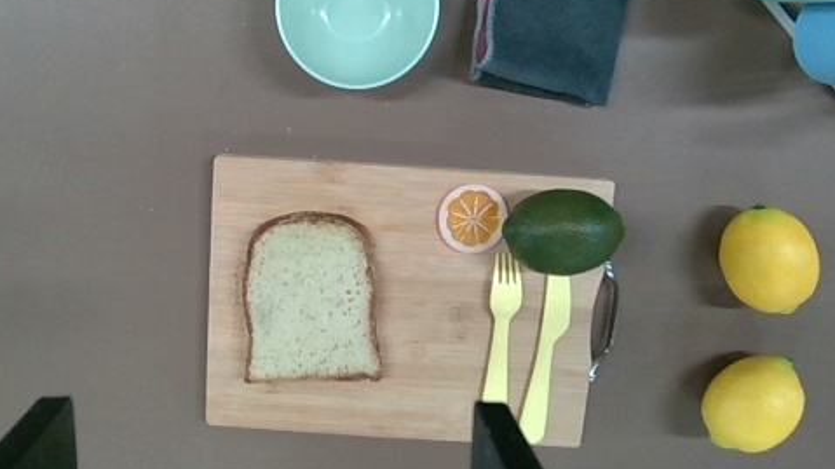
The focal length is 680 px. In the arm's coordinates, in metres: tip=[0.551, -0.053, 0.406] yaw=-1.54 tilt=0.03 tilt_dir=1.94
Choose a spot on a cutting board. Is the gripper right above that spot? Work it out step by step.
Cutting board: pixel (434, 318)
Spot straight below the gripper: (321, 184)
Offset right in the image ≈ 0.094 m
Offset up in the image ≈ -0.116 m
Image right, in the arm's axes = (cos(yaw), sin(yaw)) = (cos(-1.54), sin(-1.54)) = (0.031, -1.000)
Image up, in the arm's axes = (-sin(yaw), cos(yaw)) = (1.000, 0.031)
Move = offset right × image right + offset up × image up = 0.094 × (0.031, -1.000) + (-0.116) × (1.000, 0.031) = (-0.113, -0.098) m
New position = tip + move = (0.551, -0.053) + (-0.113, -0.098) = (0.438, -0.151) m
Distance to move = √((-0.113)² + (-0.098)²) = 0.150 m
Lined up (within 0.02 m)? 0.150 ≥ 0.02, so no
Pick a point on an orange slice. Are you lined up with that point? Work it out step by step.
Orange slice: pixel (473, 211)
Spot straight below the gripper: (321, 184)
Offset right in the image ≈ 0.123 m
Offset up in the image ≈ -0.024 m
Image right, in the arm's axes = (cos(yaw), sin(yaw)) = (cos(-1.54), sin(-1.54)) = (0.031, -1.000)
Image up, in the arm's axes = (-sin(yaw), cos(yaw)) = (1.000, 0.031)
Move = offset right × image right + offset up × image up = 0.123 × (0.031, -1.000) + (-0.024) × (1.000, 0.031) = (-0.020, -0.124) m
New position = tip + move = (0.551, -0.053) + (-0.020, -0.124) = (0.531, -0.177) m
Distance to move = √((-0.020)² + (-0.124)²) = 0.126 m
Lined up (within 0.02 m)? 0.126 ≥ 0.02, so no
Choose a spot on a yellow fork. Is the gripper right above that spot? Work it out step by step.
Yellow fork: pixel (504, 300)
Spot straight below the gripper: (321, 184)
Offset right in the image ≈ 0.150 m
Offset up in the image ≈ -0.098 m
Image right, in the arm's axes = (cos(yaw), sin(yaw)) = (cos(-1.54), sin(-1.54)) = (0.031, -1.000)
Image up, in the arm's axes = (-sin(yaw), cos(yaw)) = (1.000, 0.031)
Move = offset right × image right + offset up × image up = 0.150 × (0.031, -1.000) + (-0.098) × (1.000, 0.031) = (-0.093, -0.153) m
New position = tip + move = (0.551, -0.053) + (-0.093, -0.153) = (0.458, -0.206) m
Distance to move = √((-0.093)² + (-0.153)²) = 0.179 m
Lined up (within 0.02 m)? 0.179 ≥ 0.02, so no
